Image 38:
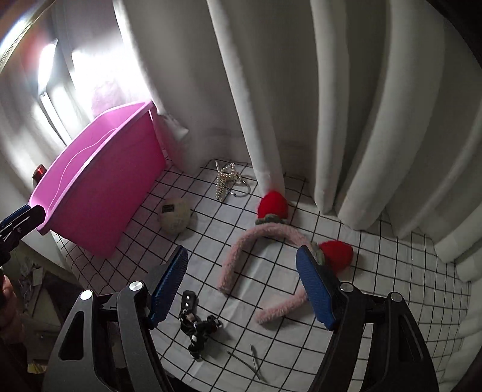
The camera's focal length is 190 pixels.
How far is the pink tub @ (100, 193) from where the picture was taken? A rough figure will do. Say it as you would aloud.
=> twenty-seven centimetres
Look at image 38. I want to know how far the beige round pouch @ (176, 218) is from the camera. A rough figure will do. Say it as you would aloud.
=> thirty-two centimetres
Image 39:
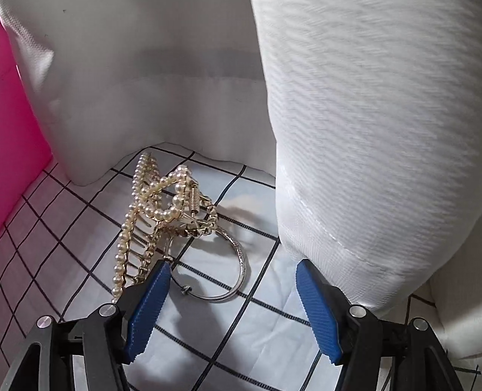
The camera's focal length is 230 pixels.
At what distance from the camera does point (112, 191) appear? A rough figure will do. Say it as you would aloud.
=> sixteen centimetres
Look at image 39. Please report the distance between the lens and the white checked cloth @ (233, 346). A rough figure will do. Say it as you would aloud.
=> nine centimetres
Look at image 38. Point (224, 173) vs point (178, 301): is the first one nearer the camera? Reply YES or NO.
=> NO
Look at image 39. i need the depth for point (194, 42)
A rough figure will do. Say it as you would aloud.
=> eleven centimetres
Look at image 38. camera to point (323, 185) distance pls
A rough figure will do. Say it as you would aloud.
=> twenty-eight centimetres
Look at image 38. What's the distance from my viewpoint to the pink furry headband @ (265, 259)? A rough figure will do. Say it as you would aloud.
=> thirty centimetres
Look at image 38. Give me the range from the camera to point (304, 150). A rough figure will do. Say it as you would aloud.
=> thirty-four centimetres
